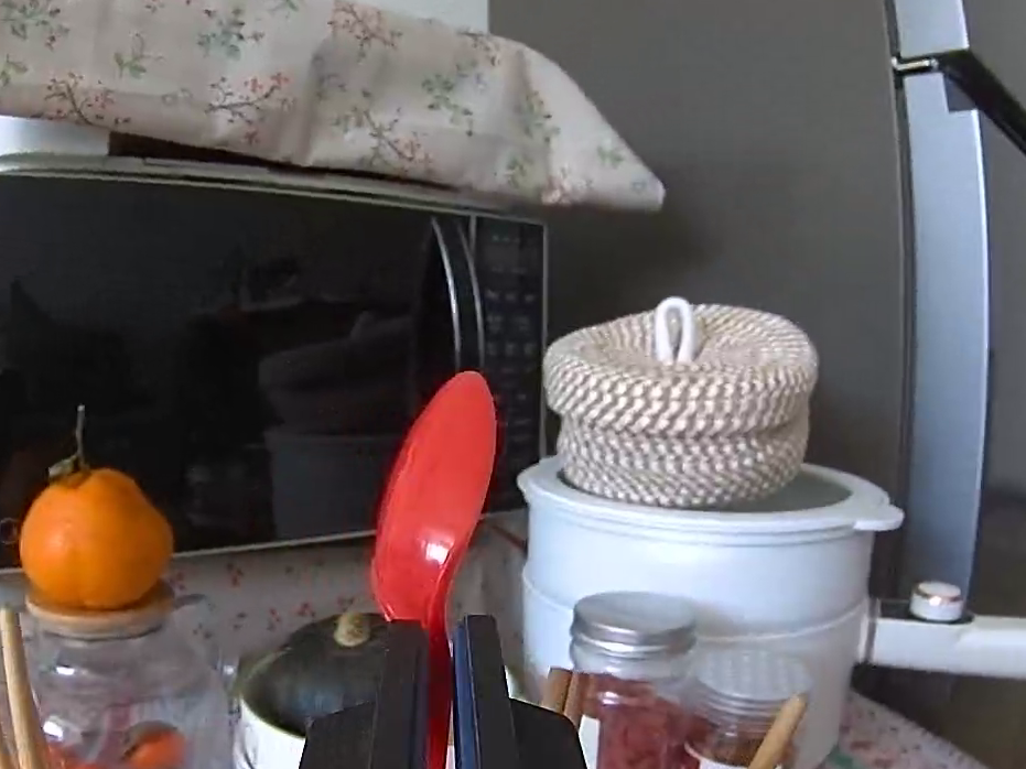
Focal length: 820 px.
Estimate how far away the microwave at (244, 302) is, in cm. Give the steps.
True span ≈ 25.8 cm
Opposite edges: (244, 168), (244, 549)
Span in the image = 549 − 168 = 381 px
Depth = focal length × true span ÷ span in the image = 820 × 25.8 ÷ 381 = 55.5 cm
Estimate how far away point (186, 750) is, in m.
0.443
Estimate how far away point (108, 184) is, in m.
0.456
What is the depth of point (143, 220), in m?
0.475
